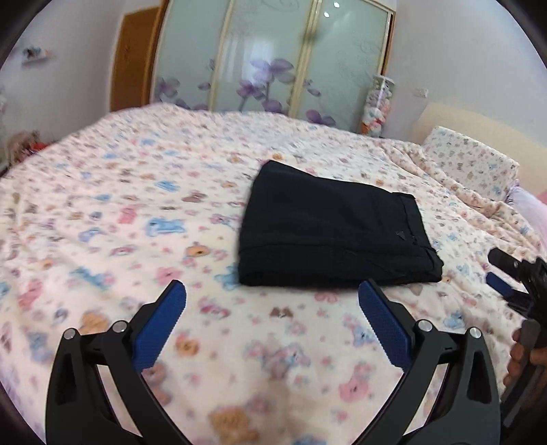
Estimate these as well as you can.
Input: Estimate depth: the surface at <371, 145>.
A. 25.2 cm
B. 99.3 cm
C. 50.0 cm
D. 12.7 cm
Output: B
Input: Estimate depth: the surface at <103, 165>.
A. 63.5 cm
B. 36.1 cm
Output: B
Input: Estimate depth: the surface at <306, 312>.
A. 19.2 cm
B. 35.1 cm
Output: A
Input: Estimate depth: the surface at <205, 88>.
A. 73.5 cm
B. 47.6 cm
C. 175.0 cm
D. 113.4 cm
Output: C
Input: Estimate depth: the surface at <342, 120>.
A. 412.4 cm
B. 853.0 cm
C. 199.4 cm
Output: C
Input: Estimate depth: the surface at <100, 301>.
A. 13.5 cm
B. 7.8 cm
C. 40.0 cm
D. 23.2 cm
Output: A
